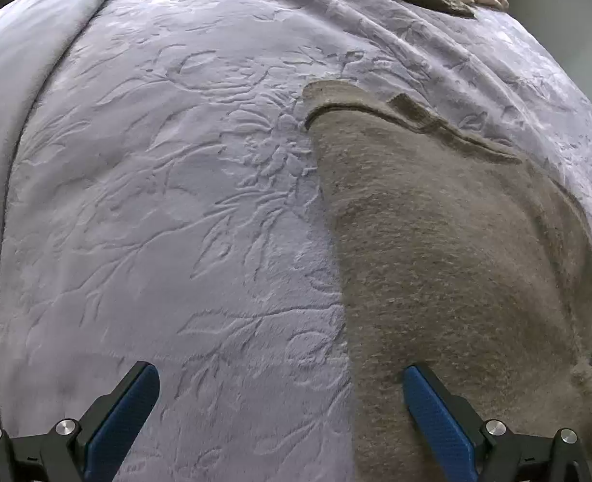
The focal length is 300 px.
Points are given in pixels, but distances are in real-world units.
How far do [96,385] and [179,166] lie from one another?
0.425 ft

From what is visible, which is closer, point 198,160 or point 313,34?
point 198,160

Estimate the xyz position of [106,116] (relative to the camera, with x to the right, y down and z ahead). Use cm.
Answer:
(-13.5, -9.5, 17.1)

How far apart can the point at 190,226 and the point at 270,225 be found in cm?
4.3

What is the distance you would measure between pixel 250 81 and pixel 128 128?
0.09 m

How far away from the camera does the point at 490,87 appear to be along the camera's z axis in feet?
0.69

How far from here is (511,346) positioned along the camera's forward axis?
0.10 meters

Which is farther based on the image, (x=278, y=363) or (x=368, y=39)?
(x=368, y=39)

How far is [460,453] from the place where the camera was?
0.06 meters

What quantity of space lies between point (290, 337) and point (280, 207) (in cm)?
6.7

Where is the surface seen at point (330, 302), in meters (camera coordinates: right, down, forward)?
(0.017, 0.030, 0.142)

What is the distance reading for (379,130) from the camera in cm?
14.9

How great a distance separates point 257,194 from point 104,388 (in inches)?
5.16

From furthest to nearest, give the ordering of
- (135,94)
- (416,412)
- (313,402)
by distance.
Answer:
(135,94)
(313,402)
(416,412)

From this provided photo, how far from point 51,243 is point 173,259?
0.09 meters

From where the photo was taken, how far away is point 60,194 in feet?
0.49

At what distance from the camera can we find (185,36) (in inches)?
8.16

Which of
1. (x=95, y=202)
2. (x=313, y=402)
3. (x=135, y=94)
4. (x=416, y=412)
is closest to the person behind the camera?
(x=416, y=412)

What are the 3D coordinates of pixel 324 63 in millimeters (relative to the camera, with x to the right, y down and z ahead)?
(23, -135, 197)

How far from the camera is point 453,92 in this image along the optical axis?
20.3cm

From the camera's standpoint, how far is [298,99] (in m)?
0.18

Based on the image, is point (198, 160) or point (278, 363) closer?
point (278, 363)

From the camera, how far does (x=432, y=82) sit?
0.667ft
